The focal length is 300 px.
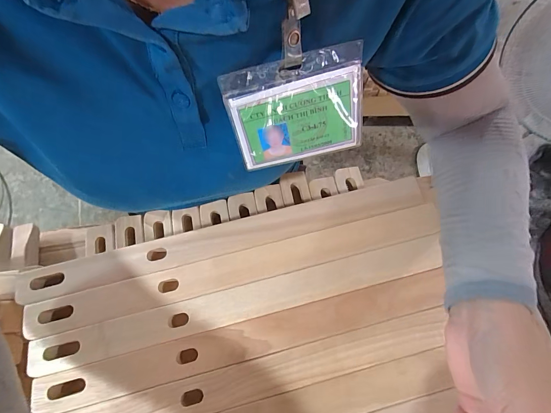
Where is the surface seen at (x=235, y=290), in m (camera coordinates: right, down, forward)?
(-0.040, 0.084, 0.298)

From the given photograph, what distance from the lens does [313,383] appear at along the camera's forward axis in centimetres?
26.9

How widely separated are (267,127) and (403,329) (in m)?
0.223

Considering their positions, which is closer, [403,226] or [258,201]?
[403,226]

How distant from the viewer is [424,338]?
0.278 meters

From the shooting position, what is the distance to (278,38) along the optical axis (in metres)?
0.188

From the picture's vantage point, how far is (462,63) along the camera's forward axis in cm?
22.7

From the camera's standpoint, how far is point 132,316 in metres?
0.291

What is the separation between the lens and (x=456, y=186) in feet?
0.887

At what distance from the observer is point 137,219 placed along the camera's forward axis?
0.363 metres

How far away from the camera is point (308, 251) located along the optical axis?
29.9 cm

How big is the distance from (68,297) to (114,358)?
78 mm

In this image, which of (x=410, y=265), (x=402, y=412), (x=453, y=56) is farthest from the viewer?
(x=410, y=265)

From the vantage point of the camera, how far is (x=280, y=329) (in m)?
0.284

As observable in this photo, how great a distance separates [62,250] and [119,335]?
1.035ft

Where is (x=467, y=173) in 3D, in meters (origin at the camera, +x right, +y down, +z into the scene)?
(0.168, -0.029, 0.264)

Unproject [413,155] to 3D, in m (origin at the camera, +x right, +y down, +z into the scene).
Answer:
(0.647, -0.236, 1.412)

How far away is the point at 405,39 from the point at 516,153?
14.5cm

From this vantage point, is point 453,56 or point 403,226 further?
point 403,226

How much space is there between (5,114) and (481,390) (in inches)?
12.83

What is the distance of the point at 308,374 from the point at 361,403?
50 millimetres

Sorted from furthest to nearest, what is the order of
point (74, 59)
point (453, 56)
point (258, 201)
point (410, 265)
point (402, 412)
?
point (258, 201) > point (410, 265) > point (402, 412) > point (453, 56) > point (74, 59)

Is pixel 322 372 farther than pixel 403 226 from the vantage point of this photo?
No
